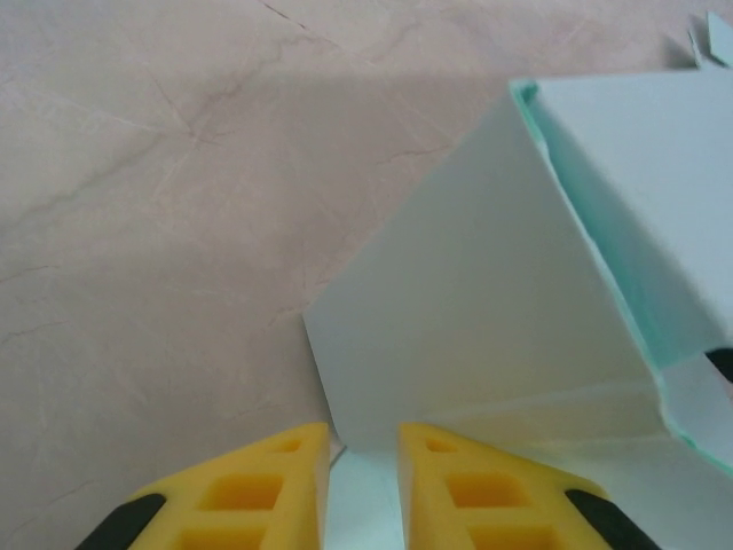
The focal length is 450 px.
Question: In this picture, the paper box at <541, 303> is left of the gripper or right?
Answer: right

